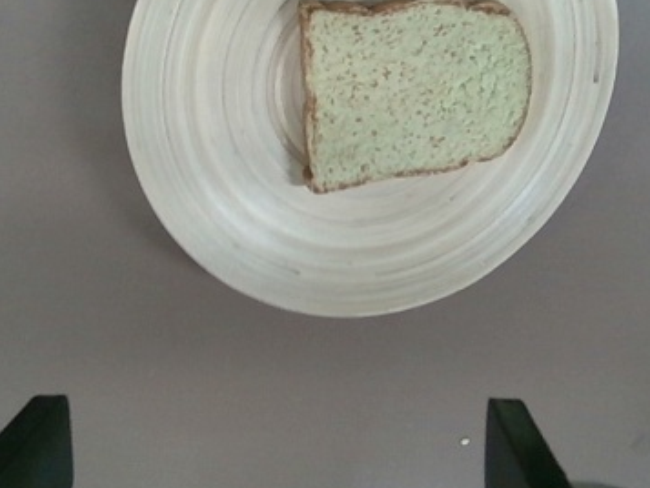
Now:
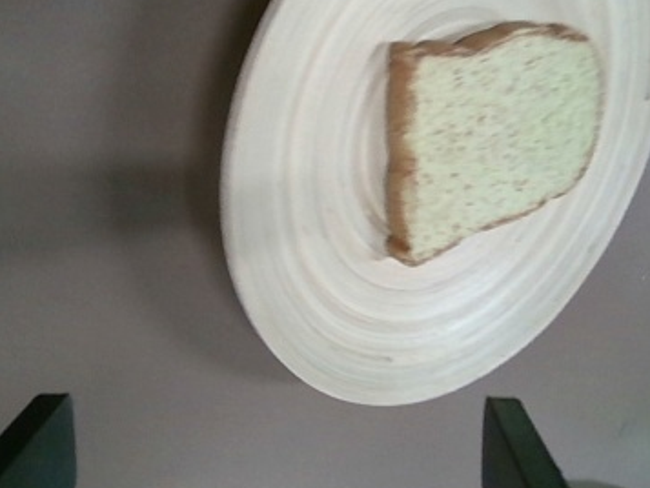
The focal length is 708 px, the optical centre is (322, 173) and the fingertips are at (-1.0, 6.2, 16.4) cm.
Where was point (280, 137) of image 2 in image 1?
[179, 61]
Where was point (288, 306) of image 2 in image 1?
[188, 199]
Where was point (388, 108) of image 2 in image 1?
[299, 54]
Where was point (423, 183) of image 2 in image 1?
[324, 121]
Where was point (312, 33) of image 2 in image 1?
out of view
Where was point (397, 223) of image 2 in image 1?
[308, 154]
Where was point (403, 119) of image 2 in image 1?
[304, 63]
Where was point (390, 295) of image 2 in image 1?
[305, 218]
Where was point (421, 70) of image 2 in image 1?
[315, 21]
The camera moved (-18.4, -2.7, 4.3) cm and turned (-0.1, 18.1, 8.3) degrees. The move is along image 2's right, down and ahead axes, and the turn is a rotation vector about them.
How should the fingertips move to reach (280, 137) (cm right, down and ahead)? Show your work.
Same point in image 1: (179, 61)
Lens distortion: small
With the camera's turn undone = (179, 61) rotated by (0.1, -18.1, -8.3) degrees = (-96, 87)
Parallax in x = -96 − 280 = -376 px
Pixels from centre = -96 − 322 = -418 px
Depth = (focal length × move right − pixels from centre × move ahead) ÷ parallax = (708 × (-18.4) − (-418) × 4.3) ÷ (-376) = (-13027.2 − (-1797.4)) ÷ (-376) = -11229.8 ÷ (-376) = 29.9 cm
Right of the camera = (x − centre x) × depth ÷ focal length = (280 − 322) × 29.9 ÷ 708 = -1.8 cm
Down from the camera = (y − centre y) × depth ÷ focal length = (137 − 173) × 29.9 ÷ 708 = -1.5 cm
Offset = (right, down, depth) − fingertips = (-1.8, -1.5, 29.9) − (-1.0, 6.2, 16.4) = (-0.8, -7.7, 13.5) cm
Between the fingers? no
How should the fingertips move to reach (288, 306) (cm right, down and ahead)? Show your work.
Same point in image 1: (188, 199)
Lens distortion: small
With the camera's turn undone = (188, 199) rotated by (0.1, -18.1, -8.3) degrees = (-61, 240)
Parallax in x = -61 − 288 = -349 px
Pixels from centre = -61 − 322 = -383 px
Depth = (focal length × move right − pixels from centre × move ahead) ÷ parallax = (708 × (-18.4) − (-383) × 4.3) ÷ (-349) = (-13027.2 − (-1646.9)) ÷ (-349) = -11380.3 ÷ (-349) = 32.6 cm
Right of the camera = (x − centre x) × depth ÷ focal length = (288 − 322) × 32.6 ÷ 708 = -1.6 cm
Down from the camera = (y − centre y) × depth ÷ focal length = (306 − 173) × 32.6 ÷ 708 = 6.1 cm
Offset = (right, down, depth) − fingertips = (-1.6, 6.1, 32.6) − (-1.0, 6.2, 16.4) = (-0.6, -0.1, 16.2) cm
Between the fingers? no
